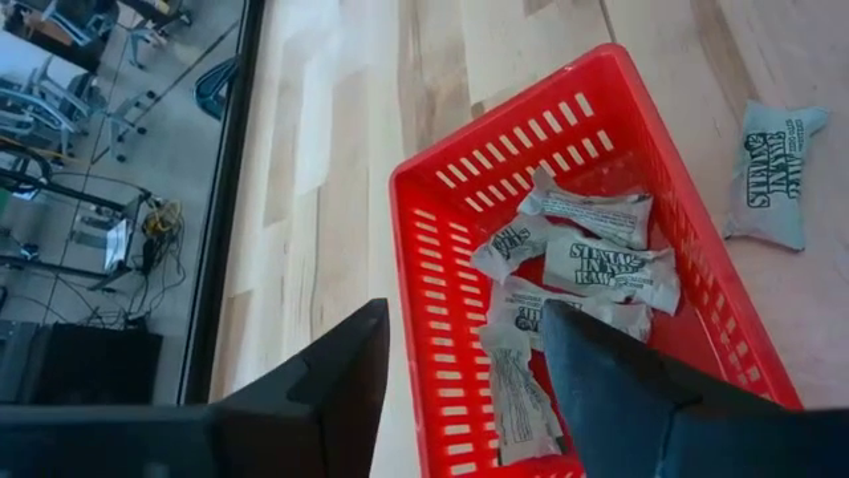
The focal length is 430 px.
- To blur out the stray packet at <764, 218> for privacy, which half of the image can stay sharp, right or left?
- Left.
- Should a planner that only sees the right half of the picture be able to grasp the red basket at <579, 126>?
- Yes.
